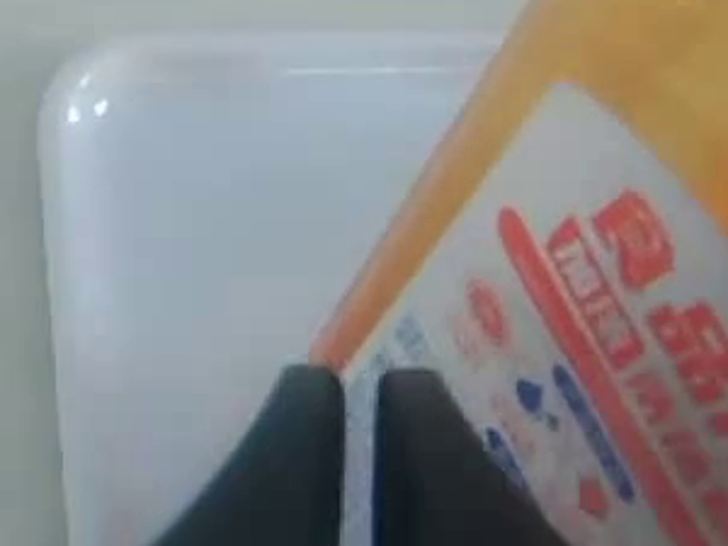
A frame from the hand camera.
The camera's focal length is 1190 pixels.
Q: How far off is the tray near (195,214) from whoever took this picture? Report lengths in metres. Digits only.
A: 0.316
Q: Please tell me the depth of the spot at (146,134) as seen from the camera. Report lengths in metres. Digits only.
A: 0.323
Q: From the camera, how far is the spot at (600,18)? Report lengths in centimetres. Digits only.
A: 11.8
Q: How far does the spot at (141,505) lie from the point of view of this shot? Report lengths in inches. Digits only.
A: 10.9
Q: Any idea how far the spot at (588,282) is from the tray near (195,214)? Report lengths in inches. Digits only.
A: 7.9
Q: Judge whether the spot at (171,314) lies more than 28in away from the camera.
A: no
